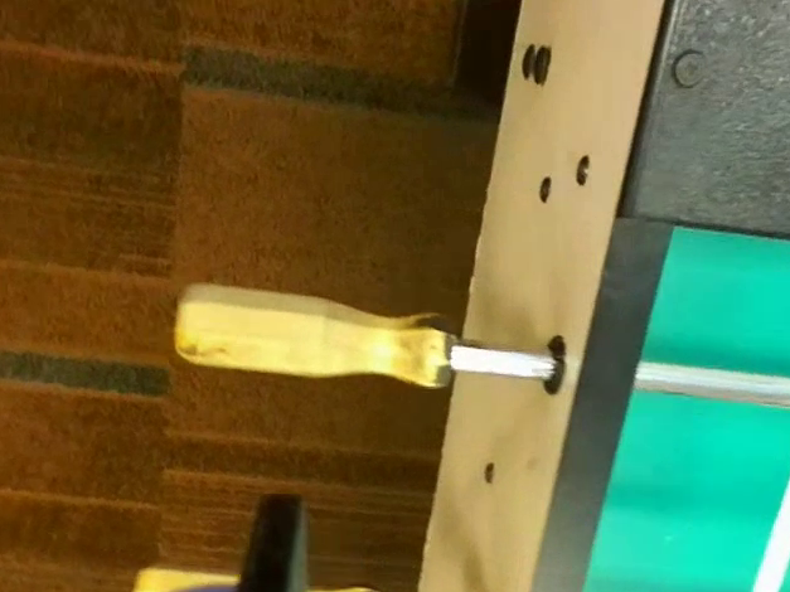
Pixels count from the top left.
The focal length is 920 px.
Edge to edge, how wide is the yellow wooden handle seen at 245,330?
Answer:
About 3.6 centimeters across.
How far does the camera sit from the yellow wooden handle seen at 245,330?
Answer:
About 40.7 centimeters.
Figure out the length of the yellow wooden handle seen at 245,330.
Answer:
That's around 12.1 centimeters.
